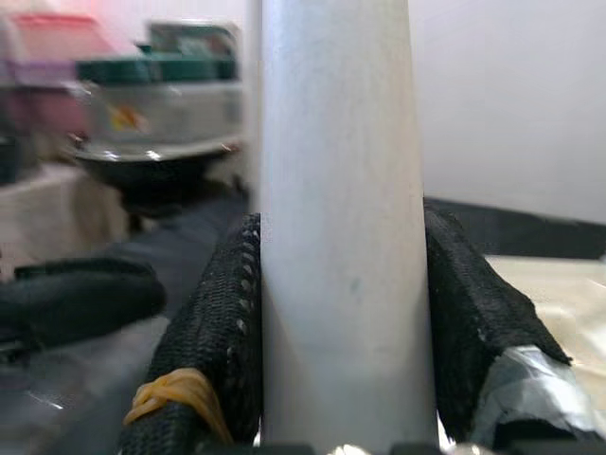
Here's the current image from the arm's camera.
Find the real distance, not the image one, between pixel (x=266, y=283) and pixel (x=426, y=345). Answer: I get 3.1 cm.
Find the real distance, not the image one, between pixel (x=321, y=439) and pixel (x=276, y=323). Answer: I get 2.1 cm.
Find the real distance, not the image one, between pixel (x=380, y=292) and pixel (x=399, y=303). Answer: I get 0.4 cm.
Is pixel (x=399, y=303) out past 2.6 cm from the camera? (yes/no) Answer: yes
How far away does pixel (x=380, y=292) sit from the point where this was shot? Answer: I'd say 6.4 cm.
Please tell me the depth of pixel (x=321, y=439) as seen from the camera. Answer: 6.5 cm, roughly.
